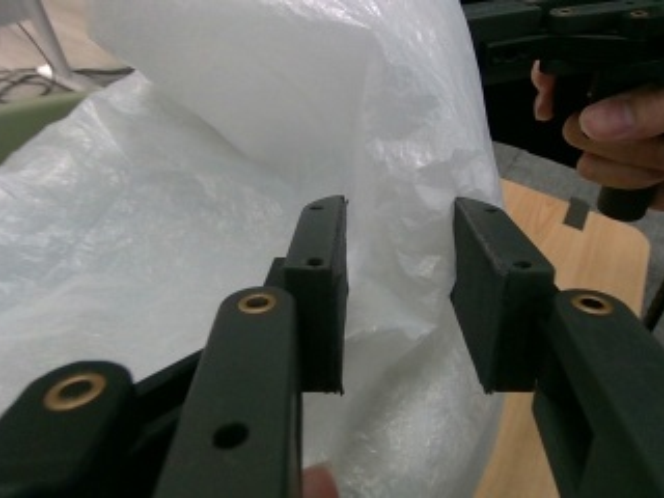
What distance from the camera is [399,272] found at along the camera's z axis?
0.346 feet

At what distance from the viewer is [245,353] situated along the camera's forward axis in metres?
0.07

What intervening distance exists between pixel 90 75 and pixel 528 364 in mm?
2197

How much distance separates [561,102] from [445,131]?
125mm

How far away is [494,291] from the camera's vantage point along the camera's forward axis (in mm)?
77

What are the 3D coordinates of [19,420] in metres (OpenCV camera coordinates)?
(-0.037, 0.020, 0.057)

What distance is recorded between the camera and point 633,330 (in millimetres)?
64

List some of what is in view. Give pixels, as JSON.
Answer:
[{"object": "bag", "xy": [401, 208]}]

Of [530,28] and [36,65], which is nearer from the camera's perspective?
[530,28]

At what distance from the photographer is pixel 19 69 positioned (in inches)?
73.53

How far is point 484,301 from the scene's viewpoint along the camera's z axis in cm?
8.2

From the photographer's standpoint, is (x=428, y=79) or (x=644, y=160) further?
(x=644, y=160)

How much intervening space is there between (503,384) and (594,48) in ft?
0.41

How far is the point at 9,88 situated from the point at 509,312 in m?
2.21

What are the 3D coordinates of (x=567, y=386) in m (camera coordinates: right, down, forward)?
(0.037, 0.022, 0.068)

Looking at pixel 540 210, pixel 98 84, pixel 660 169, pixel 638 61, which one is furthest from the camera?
pixel 98 84

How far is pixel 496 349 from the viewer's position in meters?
0.08

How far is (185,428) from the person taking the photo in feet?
0.17
